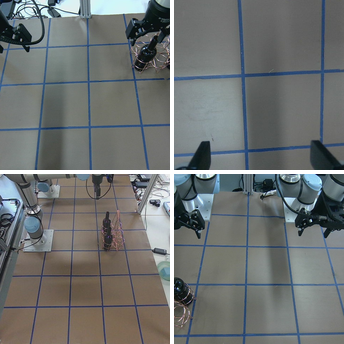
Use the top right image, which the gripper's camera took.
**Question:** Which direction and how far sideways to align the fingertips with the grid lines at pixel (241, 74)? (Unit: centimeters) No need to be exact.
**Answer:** Left by 3cm.

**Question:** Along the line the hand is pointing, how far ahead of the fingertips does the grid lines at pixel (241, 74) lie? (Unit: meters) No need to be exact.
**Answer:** 0.34m.

